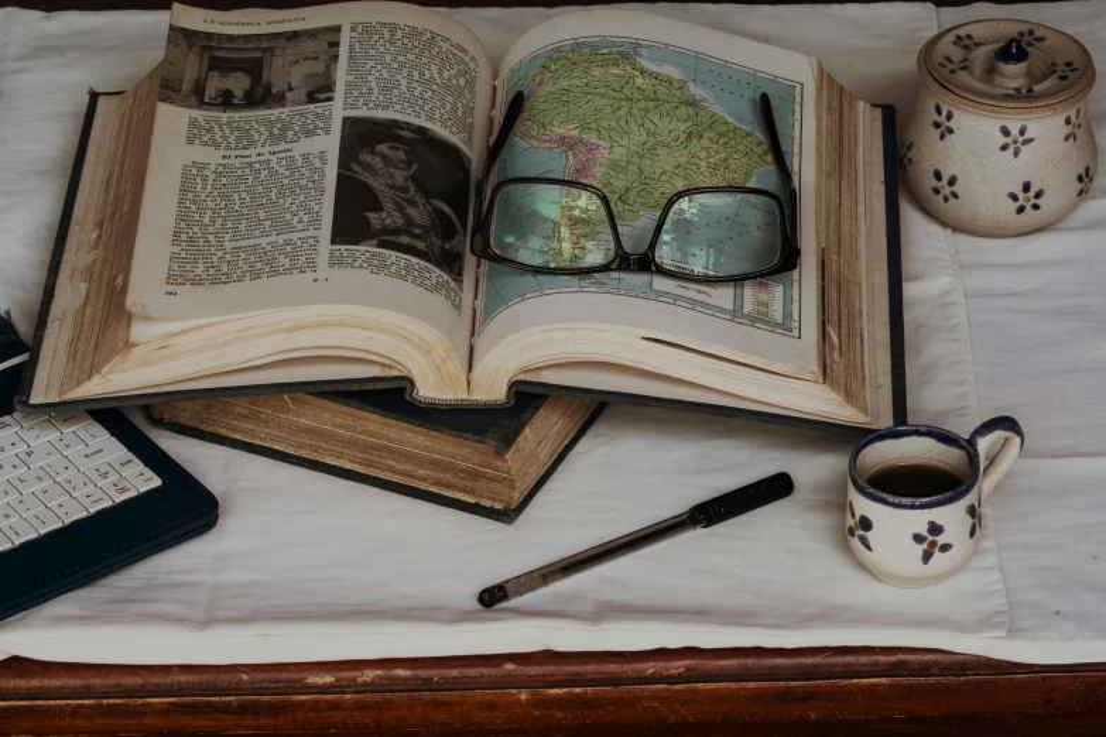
(1) Taking depth into account, what's the distance between the eyeglasses at (x=675, y=235) and the black pen at (x=643, y=538)?
Solution: roughly 13.8 cm
(2) If I'm looking through this camera, how far away is the eyeglasses?
Solution: That's 99.9 cm.
(3) Report the point-to-point distance between the ceramic jar at (x=1002, y=127) and the book page at (x=643, y=158).
Solution: About 16.6 cm.
(4) What is the direct line distance between the spot at pixel (x=58, y=459) and the spot at pixel (x=767, y=363)?
Solution: Somewhere around 30.8 cm.
(5) What's the distance to the book page at (x=643, y=158) from the camera position?
Solution: It's about 102.7 cm away.
